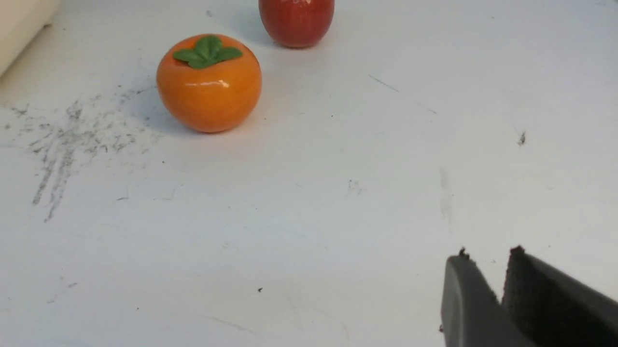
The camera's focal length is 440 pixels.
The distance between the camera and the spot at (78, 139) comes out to 36.3 centimeters.
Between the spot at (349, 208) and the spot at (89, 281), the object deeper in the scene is the spot at (349, 208).
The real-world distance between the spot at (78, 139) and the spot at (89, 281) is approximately 14.9 centimeters.
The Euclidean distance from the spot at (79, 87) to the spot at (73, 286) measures 23.6 centimeters.
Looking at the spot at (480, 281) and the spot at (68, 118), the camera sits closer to the spot at (480, 281).
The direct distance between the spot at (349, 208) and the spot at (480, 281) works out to 21.1 centimeters.
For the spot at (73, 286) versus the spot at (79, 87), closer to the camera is the spot at (73, 286).
